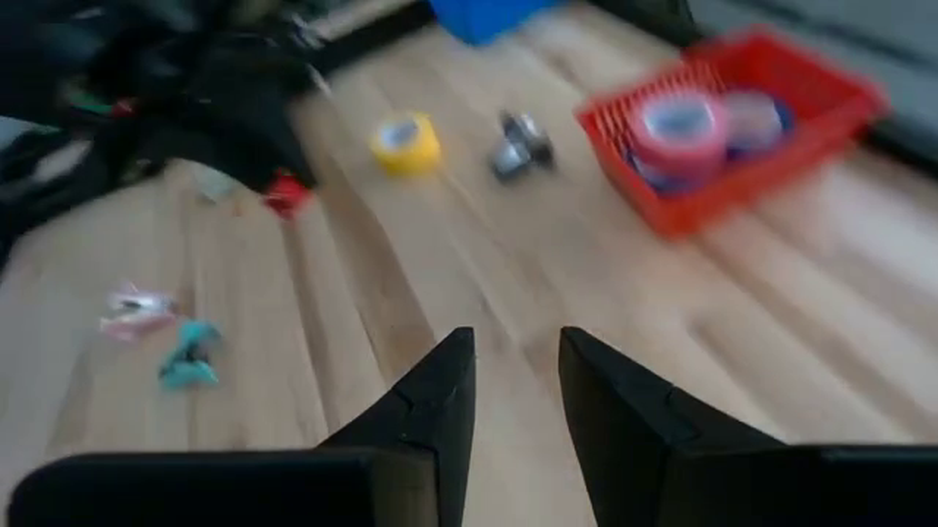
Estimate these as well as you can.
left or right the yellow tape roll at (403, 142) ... Left
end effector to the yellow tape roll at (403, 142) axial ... 34.9 centimeters
